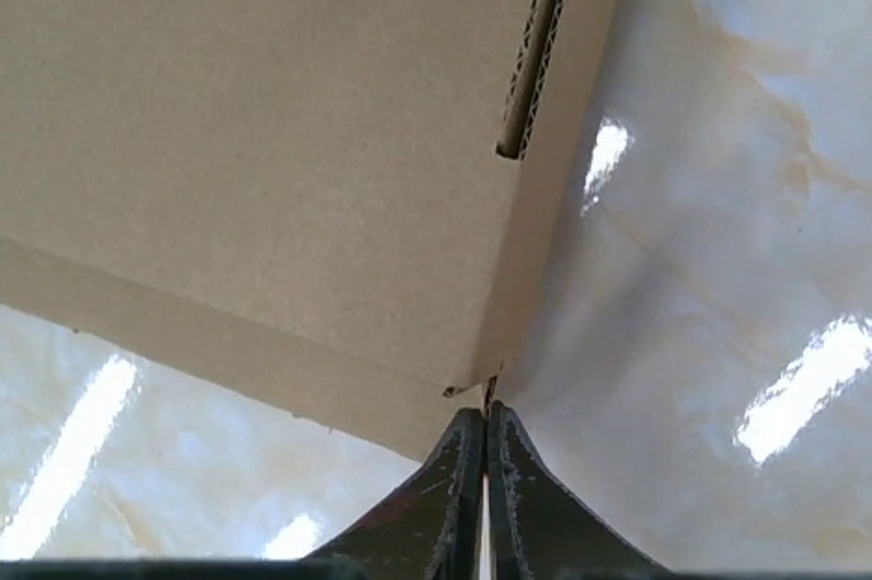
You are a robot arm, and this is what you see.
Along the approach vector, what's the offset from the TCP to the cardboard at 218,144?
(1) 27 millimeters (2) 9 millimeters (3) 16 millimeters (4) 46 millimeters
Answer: 1
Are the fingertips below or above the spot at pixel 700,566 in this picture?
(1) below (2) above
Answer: 2
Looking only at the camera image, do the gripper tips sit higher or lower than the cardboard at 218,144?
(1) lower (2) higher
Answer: 1
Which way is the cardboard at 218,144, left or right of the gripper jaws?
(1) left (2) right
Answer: 1
